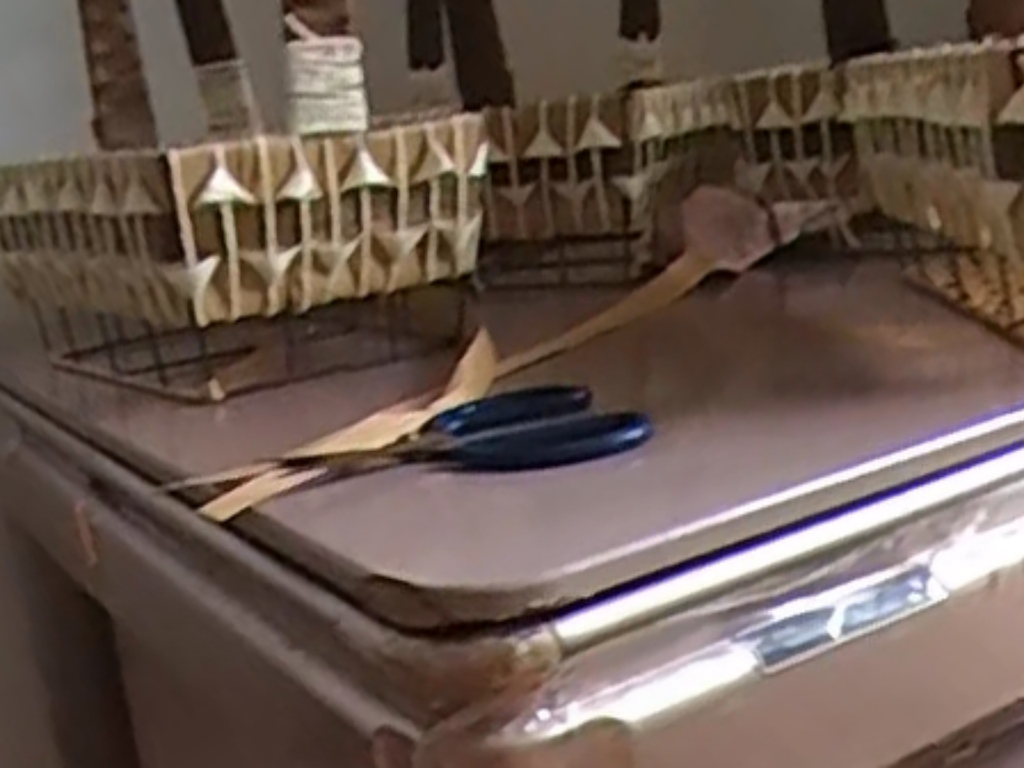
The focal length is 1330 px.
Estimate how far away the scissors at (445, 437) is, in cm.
61.1
